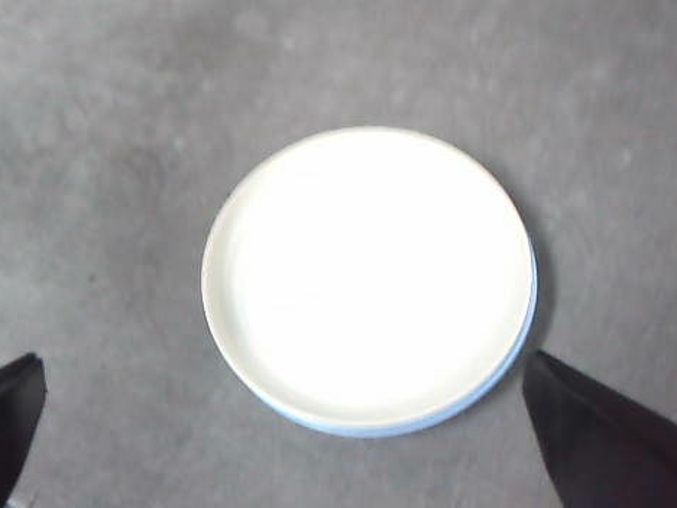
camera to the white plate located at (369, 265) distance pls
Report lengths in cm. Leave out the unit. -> 43.2
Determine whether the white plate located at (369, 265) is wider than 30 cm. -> No.
